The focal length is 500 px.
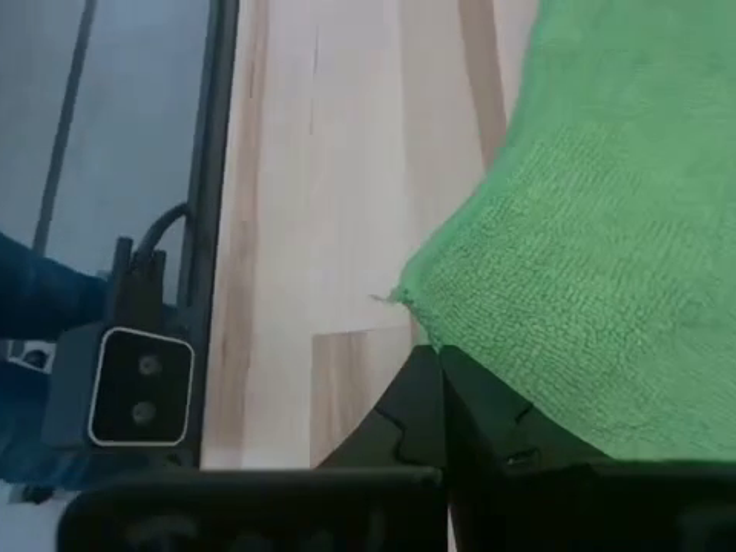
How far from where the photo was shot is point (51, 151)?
1.83 meters

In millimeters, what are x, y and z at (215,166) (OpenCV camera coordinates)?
(-80, -57, 262)

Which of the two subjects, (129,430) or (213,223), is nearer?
(129,430)

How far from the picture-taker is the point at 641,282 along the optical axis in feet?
0.52

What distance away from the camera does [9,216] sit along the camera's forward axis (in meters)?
1.80

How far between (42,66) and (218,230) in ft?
7.64

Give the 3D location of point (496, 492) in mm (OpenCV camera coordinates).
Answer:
(17, 28, 64)

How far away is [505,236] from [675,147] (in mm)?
66

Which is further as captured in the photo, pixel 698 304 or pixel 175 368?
pixel 175 368

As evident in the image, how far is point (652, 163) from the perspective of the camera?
16.9cm

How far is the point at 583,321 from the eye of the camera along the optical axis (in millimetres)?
159

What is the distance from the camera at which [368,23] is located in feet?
0.81

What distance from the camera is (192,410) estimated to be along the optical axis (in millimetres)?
217

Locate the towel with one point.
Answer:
(420, 313)

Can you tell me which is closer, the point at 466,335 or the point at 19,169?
the point at 466,335

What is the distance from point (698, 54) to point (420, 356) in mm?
165

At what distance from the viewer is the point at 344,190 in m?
0.22

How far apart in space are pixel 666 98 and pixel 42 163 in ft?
6.97
